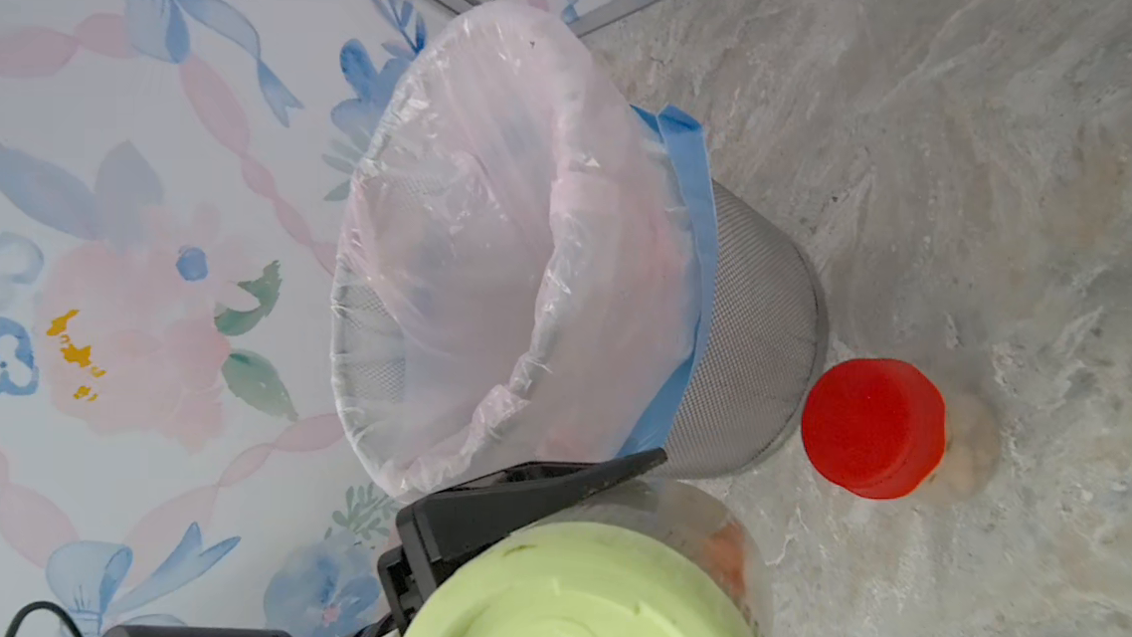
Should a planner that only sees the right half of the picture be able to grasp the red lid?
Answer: yes
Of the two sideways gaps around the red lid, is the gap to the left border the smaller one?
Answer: no
